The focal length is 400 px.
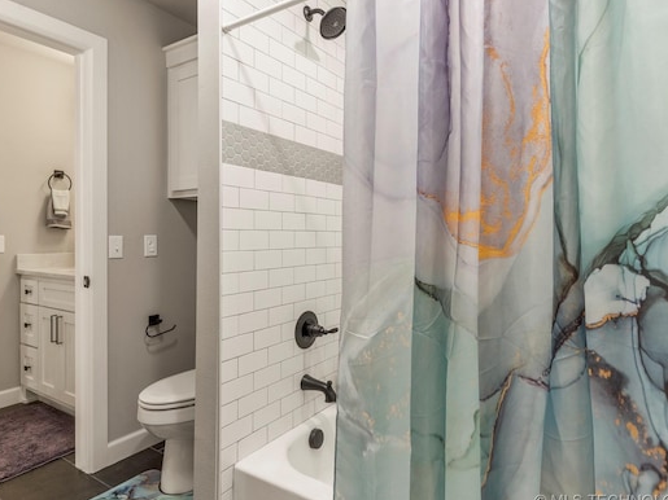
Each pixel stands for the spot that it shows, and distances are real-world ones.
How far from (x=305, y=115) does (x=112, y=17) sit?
144cm

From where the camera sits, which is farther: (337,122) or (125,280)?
(125,280)

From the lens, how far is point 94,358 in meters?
2.18

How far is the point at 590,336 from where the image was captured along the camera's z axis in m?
0.70

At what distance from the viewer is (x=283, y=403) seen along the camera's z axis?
5.33 feet

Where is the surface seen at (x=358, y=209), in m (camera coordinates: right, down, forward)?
(0.06, -0.10, 0.95)

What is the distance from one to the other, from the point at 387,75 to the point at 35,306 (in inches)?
121

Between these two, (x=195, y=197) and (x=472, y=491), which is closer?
(x=472, y=491)

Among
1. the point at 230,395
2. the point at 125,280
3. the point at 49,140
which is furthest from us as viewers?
the point at 49,140

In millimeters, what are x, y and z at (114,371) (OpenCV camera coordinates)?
(-1207, 669, 2294)

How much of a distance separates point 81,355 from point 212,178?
4.76 ft

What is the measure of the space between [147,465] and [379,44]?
2.39m

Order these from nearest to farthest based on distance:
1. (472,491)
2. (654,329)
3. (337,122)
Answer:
(654,329) < (472,491) < (337,122)

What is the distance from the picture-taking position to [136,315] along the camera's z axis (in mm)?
2397

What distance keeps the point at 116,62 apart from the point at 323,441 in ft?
7.44

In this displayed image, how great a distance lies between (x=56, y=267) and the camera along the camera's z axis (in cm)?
327

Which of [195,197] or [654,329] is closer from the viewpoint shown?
[654,329]

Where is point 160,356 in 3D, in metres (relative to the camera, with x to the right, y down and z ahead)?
(-1.07, 0.66, 2.55)

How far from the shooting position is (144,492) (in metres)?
1.95

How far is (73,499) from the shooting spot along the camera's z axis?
6.39 ft

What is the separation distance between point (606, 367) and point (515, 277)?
215mm

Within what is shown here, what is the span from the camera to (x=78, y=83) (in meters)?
2.17

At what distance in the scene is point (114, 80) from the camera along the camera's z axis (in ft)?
7.41
